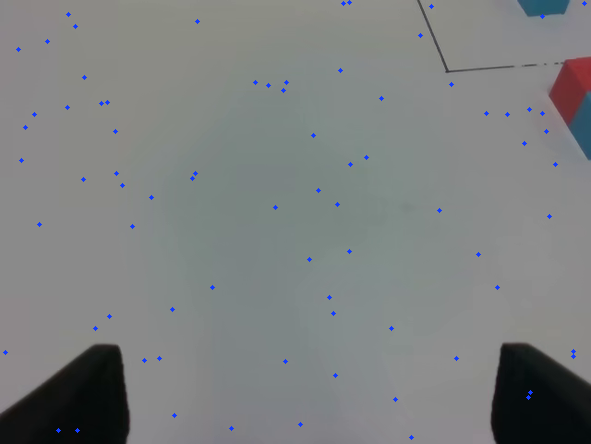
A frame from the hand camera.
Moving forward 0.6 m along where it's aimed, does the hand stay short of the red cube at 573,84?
No
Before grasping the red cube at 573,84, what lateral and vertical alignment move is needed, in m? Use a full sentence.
The gripper is lined up with the red cube at 573,84 once it moves 0.222 m right and 0.000 m up.
